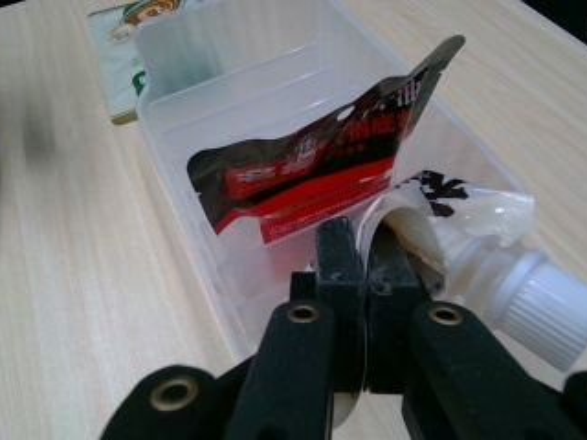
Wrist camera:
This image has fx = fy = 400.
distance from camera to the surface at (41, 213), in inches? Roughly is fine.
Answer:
12 in.
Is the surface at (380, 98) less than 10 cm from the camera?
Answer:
Nope.
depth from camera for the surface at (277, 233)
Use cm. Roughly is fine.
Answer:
20 cm.
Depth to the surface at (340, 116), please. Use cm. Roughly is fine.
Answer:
14 cm.
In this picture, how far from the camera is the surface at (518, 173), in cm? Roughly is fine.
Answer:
29 cm.
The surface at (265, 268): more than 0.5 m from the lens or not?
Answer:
Nope.
